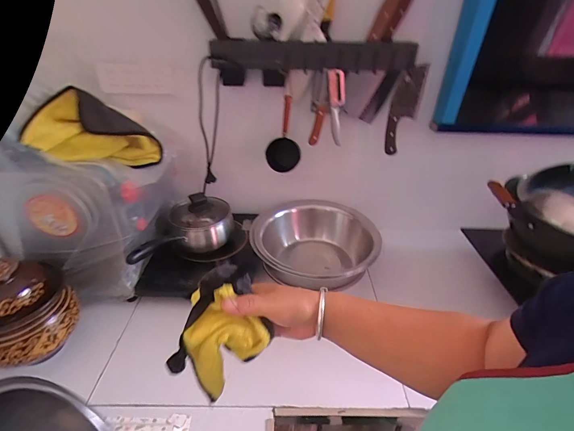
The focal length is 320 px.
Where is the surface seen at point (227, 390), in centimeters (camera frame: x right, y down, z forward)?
(-11.4, 33.5, 61.8)

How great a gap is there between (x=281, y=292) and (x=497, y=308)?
39.24 inches

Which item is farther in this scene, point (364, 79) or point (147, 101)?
point (147, 101)

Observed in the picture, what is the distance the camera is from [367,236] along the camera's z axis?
951 mm

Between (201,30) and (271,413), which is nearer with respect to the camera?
(271,413)

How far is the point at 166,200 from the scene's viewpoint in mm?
984

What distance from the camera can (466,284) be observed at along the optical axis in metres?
1.064

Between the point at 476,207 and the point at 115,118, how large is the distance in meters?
1.027

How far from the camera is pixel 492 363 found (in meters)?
0.301

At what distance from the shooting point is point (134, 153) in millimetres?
739

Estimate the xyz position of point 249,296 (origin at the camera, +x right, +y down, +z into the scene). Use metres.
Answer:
(-0.040, 0.086, 0.341)

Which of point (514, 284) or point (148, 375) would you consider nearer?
point (148, 375)

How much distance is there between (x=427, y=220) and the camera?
3.438 ft

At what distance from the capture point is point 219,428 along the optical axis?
590mm

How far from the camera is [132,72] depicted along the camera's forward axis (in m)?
0.838

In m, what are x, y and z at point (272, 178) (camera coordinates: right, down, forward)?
(-0.048, -0.120, 1.047)

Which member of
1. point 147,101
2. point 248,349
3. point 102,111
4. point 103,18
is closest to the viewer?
point 248,349

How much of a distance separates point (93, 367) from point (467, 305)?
1.094 metres

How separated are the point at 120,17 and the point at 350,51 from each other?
55.4 centimetres

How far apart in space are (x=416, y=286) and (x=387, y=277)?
0.099 metres

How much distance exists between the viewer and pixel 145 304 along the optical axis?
2.697 ft

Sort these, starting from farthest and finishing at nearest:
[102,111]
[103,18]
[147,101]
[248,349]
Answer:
[147,101] → [103,18] → [102,111] → [248,349]

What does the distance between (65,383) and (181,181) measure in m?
0.572
